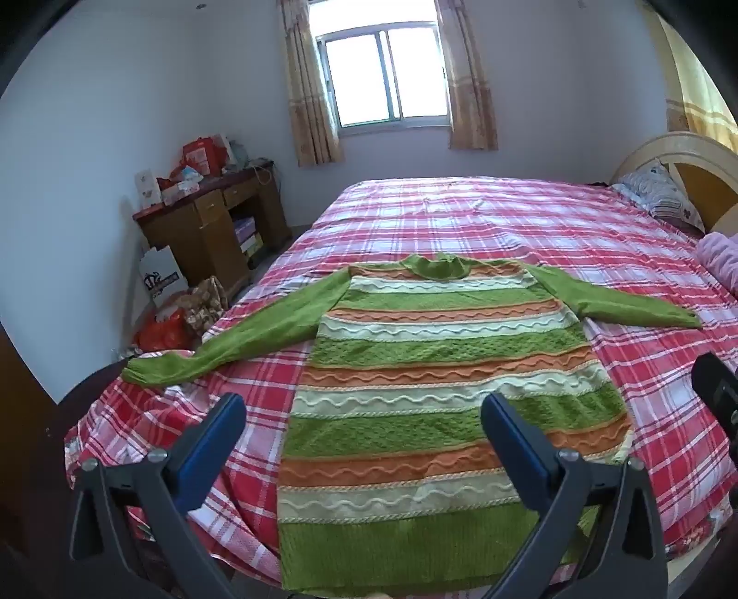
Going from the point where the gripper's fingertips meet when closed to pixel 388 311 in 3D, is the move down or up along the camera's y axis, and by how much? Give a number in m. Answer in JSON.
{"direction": "up", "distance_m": 0.038}

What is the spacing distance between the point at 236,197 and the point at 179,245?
0.540 m

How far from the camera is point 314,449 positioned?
0.926ft

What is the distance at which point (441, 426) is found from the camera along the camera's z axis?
10.96 inches

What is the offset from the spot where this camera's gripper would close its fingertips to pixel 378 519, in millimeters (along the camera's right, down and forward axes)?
(18, 161, 86)

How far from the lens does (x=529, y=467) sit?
65 mm

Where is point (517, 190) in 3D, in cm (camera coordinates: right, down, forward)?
(70.9, -55.4, 104.6)

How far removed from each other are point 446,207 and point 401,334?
0.674 meters

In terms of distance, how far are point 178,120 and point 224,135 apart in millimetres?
466

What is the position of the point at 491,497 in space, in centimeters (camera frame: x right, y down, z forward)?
(12.5, 17.4, 20.5)

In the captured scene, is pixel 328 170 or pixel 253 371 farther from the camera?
pixel 328 170

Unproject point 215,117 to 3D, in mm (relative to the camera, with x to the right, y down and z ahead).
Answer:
(-1373, -1870, 1945)

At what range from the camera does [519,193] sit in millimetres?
1015

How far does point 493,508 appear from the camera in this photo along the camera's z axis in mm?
196

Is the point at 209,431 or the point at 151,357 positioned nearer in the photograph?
the point at 209,431

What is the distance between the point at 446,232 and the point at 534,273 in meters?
0.300

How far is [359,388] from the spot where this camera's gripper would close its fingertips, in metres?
0.211

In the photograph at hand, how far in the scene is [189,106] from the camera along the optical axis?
1.645 meters

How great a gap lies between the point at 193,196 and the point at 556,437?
1.804 meters

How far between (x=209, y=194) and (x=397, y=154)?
148.0 cm

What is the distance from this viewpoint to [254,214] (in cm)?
212.5

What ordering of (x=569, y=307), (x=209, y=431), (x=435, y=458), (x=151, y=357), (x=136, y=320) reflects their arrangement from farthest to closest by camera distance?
1. (x=136, y=320)
2. (x=151, y=357)
3. (x=569, y=307)
4. (x=435, y=458)
5. (x=209, y=431)

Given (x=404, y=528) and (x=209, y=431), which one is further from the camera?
(x=404, y=528)

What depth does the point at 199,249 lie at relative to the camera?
1508 millimetres

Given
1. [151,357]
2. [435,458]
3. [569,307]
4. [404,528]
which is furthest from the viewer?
[151,357]

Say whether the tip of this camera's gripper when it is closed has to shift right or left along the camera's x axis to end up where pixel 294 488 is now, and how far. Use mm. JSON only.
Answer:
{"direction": "left", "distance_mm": 68}

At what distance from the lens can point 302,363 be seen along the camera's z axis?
0.383m
